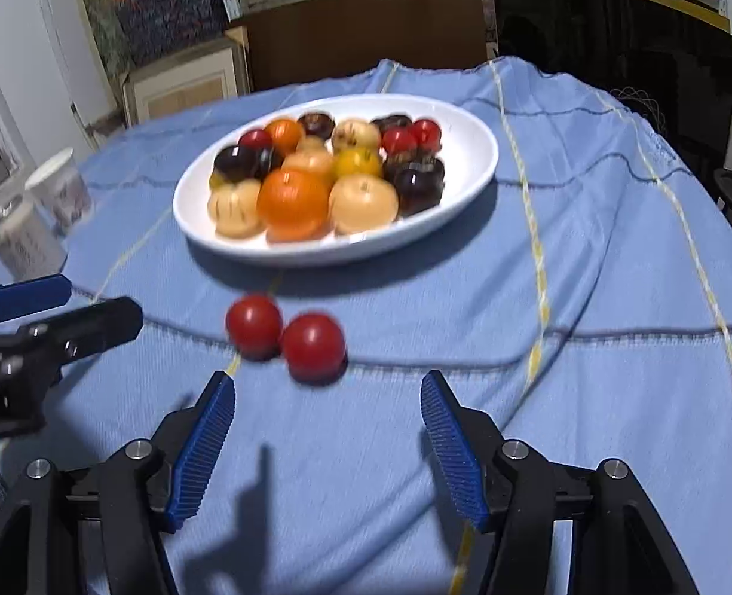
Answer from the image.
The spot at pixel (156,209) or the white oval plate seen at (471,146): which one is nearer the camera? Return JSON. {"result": "white oval plate seen at (471,146)"}
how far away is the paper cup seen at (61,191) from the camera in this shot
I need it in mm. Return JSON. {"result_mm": 292}
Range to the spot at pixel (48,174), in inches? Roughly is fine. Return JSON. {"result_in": 11}
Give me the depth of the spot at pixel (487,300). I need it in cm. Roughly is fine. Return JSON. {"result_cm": 19}
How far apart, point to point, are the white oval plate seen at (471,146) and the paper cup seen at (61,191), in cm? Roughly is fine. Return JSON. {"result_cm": 42}
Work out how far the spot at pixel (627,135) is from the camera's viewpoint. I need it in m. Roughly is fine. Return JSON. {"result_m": 0.27}
